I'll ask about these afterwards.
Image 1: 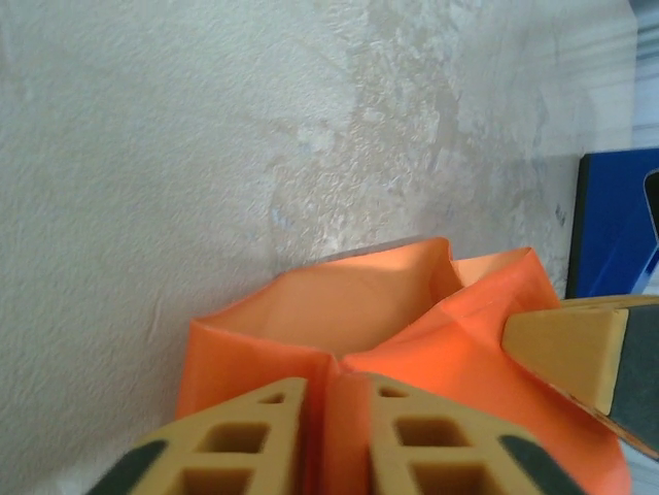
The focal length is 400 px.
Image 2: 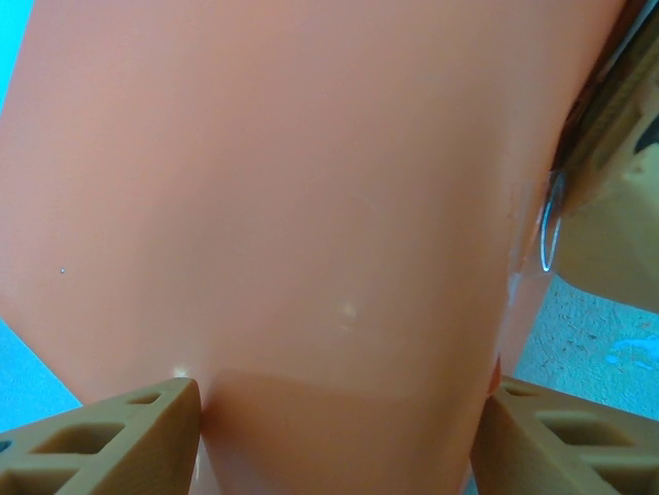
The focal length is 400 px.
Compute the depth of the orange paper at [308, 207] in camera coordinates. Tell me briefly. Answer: The depth of the orange paper at [308, 207] is 86 mm.
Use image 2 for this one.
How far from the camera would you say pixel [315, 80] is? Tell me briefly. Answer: The distance between the lens and pixel [315, 80] is 92 mm.
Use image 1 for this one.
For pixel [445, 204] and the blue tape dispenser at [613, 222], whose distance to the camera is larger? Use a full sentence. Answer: Of pixel [445, 204] and the blue tape dispenser at [613, 222], the camera is farther from the blue tape dispenser at [613, 222].
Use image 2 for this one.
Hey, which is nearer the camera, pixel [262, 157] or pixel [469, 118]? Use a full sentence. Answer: For pixel [262, 157] versus pixel [469, 118], closer to the camera is pixel [469, 118].
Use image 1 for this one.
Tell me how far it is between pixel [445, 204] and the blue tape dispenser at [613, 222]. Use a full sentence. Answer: A straight line from pixel [445, 204] to the blue tape dispenser at [613, 222] would be 236 mm long.
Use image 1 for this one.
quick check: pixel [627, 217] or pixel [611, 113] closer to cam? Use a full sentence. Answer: Of pixel [627, 217] and pixel [611, 113], the shallower in depth is pixel [627, 217].
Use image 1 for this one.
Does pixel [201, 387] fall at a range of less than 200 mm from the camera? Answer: yes
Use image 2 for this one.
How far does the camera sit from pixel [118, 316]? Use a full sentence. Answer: Relative to the camera, pixel [118, 316] sits at a depth of 114 mm.
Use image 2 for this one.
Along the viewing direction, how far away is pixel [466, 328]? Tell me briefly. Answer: The z-distance from the camera to pixel [466, 328] is 71 mm.
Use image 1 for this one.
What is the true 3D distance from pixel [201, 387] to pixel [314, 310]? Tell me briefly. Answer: The straight-line distance between pixel [201, 387] and pixel [314, 310] is 45 mm.
